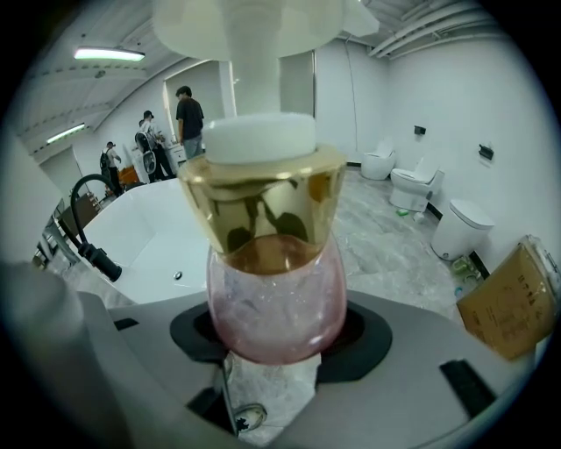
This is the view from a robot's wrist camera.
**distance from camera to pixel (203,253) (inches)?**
Pixel (203,253) sits about 29 in away.

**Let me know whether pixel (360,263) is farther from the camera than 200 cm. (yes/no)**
No

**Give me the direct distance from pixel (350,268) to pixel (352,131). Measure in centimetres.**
Just about 272 cm.

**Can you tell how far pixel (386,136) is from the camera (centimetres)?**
197 cm, roughly.

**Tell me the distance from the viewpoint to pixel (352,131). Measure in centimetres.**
It's about 217 cm away.

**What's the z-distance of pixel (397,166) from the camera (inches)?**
I'd say 73 in.

